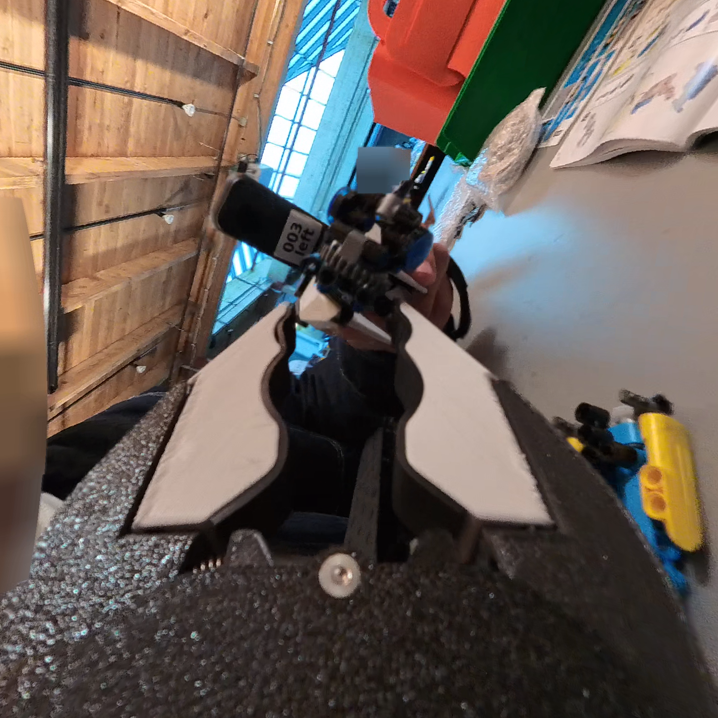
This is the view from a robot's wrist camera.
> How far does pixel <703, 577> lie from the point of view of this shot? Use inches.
Approx. 4.1 inches
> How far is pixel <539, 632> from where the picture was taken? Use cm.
Approx. 4.9 centimetres
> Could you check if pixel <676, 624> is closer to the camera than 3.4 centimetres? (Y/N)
N
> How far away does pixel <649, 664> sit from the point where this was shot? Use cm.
Approx. 5.0 centimetres
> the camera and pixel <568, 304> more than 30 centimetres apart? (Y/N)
N
